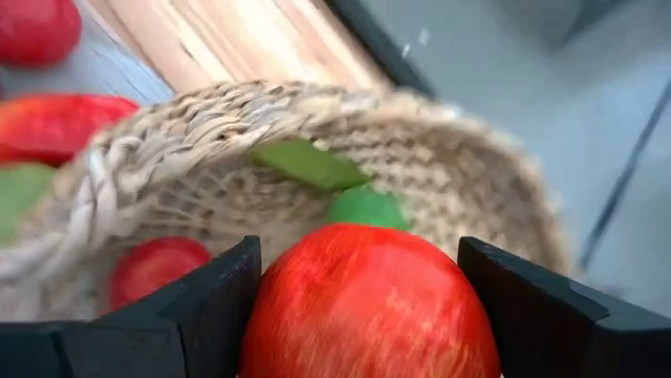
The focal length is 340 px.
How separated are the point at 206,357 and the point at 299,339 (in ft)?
0.062

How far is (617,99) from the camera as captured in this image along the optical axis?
2454mm

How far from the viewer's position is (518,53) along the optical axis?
2090 mm

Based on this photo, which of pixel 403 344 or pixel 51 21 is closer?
pixel 403 344

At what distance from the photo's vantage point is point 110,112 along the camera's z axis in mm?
266

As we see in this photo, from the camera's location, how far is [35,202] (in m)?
0.222

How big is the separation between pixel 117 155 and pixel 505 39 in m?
2.397

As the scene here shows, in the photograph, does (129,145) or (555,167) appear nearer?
(129,145)

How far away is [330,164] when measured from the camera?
335mm

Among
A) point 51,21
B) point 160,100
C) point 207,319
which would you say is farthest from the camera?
point 160,100

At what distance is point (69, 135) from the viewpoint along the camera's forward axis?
246 millimetres

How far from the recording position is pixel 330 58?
1.431ft

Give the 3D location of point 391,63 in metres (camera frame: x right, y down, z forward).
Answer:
(0.079, -0.173, 0.466)

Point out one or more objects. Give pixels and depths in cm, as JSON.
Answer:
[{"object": "red apple", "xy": [362, 299], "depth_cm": 7.3}]

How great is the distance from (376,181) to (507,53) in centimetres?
214.4

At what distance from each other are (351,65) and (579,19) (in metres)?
2.873

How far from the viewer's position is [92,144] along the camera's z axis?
0.195 meters

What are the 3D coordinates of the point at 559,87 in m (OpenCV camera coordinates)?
(1.444, -0.658, 2.169)
